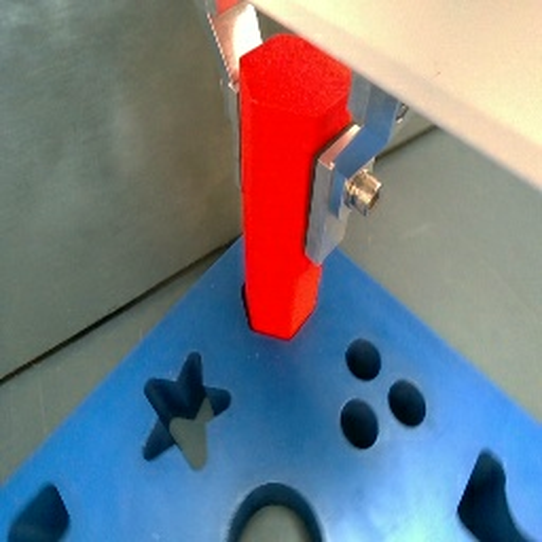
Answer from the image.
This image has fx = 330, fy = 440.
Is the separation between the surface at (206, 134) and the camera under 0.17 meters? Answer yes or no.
No
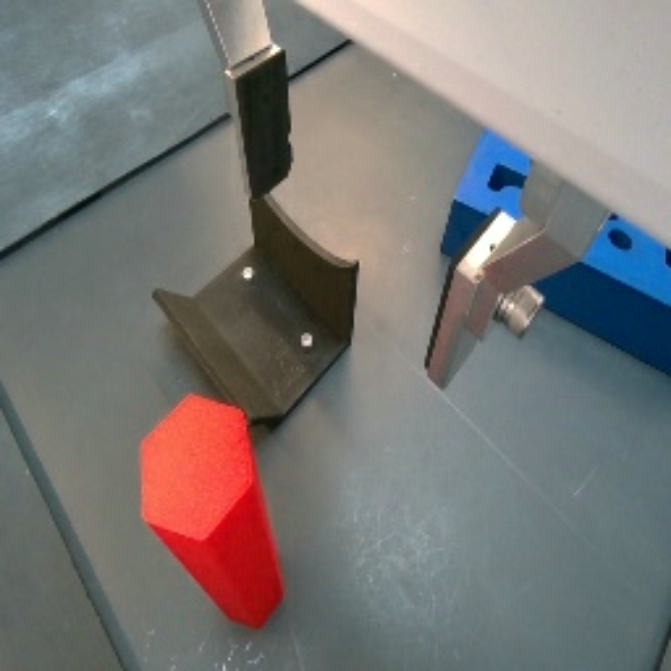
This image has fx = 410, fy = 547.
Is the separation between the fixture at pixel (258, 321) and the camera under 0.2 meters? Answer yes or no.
No
